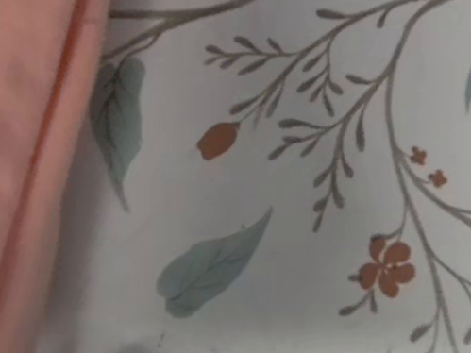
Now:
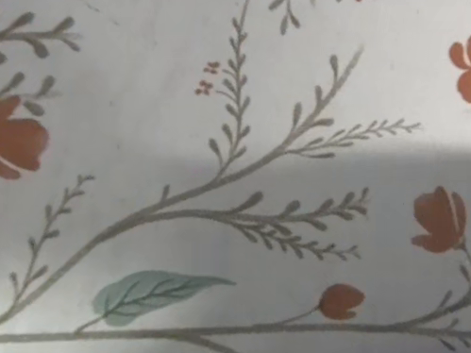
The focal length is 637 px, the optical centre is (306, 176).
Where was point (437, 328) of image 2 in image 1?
out of view
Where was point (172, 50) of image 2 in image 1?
out of view
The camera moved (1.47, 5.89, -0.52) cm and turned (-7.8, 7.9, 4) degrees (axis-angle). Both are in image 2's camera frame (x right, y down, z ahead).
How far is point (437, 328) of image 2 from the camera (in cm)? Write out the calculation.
Match in image 1: out of view, so can't triangulate
Depth by eye ≈ 16.4 cm
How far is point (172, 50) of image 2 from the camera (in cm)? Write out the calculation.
Match in image 1: out of view, so can't triangulate
Depth by eye ≈ 15.3 cm
